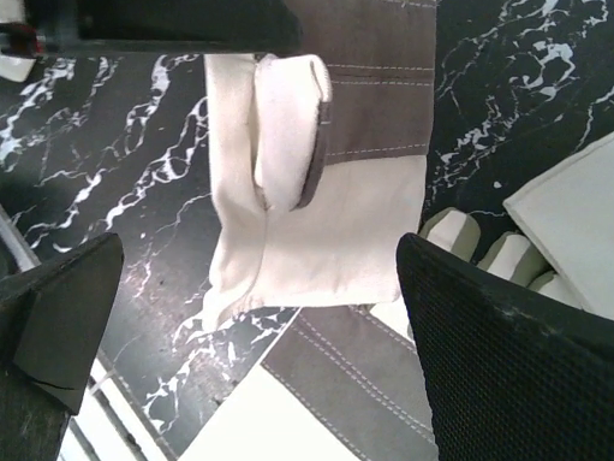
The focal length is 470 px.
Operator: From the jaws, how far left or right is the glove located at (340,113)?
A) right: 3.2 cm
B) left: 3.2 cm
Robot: A
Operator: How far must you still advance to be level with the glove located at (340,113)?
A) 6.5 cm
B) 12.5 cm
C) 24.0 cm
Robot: A
